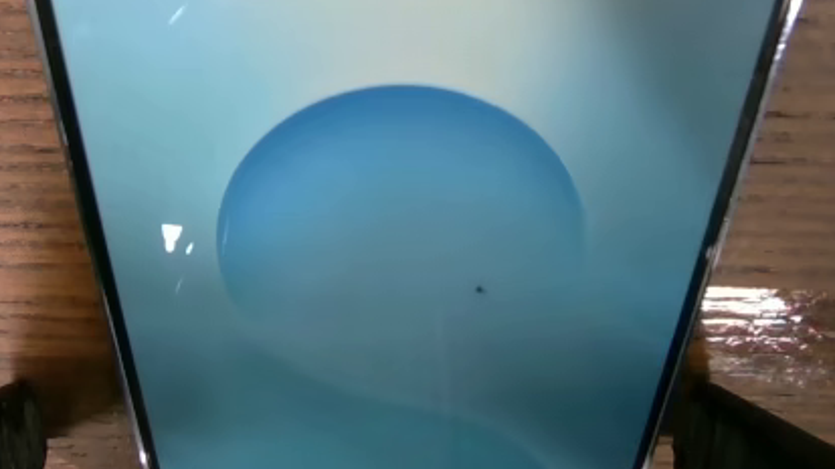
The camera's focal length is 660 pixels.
### Need the left-right offset of the phone wrt the fingertips.
0.5 cm right

